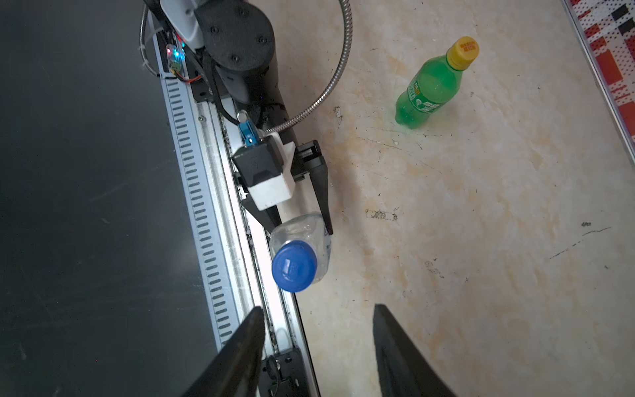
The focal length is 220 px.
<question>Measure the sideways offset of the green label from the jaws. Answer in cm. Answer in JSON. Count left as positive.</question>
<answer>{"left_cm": -15.5}</answer>
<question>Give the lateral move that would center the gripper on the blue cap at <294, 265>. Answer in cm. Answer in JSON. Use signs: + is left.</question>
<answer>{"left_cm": 1.9}</answer>
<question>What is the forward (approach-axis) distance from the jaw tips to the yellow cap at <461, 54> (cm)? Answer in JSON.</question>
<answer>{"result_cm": 24.6}</answer>
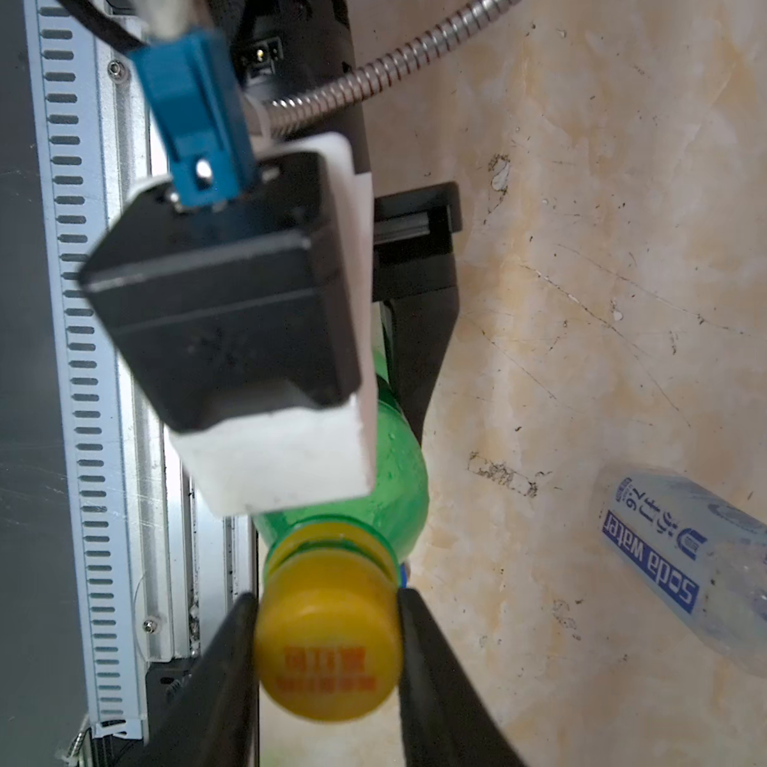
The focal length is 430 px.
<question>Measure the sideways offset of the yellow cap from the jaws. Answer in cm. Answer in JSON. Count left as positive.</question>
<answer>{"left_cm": 0.1}</answer>
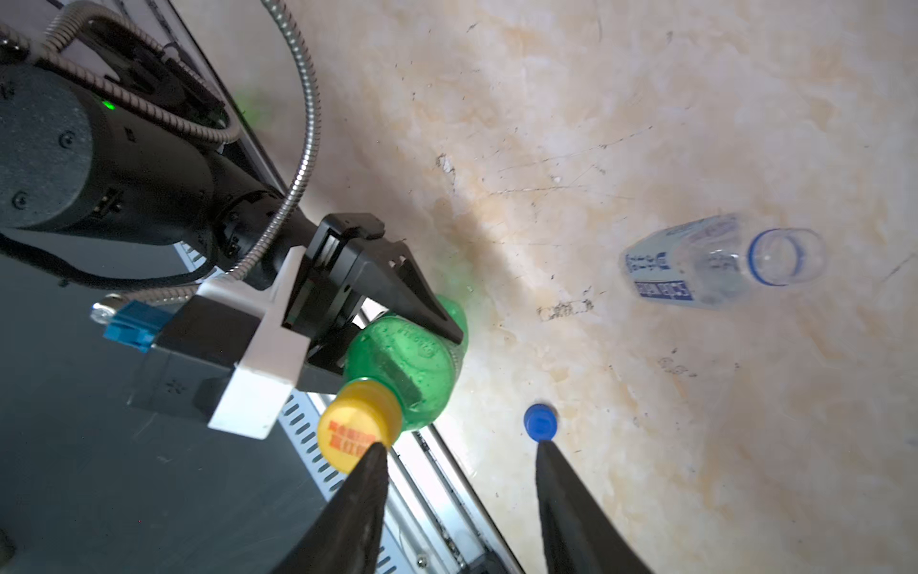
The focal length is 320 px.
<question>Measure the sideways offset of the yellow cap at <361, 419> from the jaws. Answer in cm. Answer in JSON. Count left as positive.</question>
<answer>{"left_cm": 4.0}</answer>
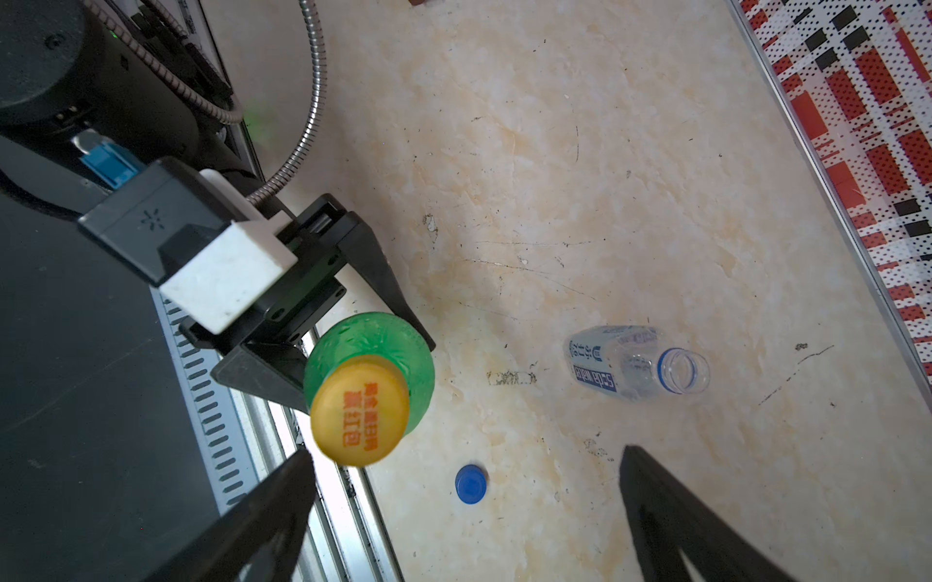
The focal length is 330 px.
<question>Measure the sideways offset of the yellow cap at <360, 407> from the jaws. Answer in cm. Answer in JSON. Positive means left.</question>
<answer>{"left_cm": 3.2}</answer>
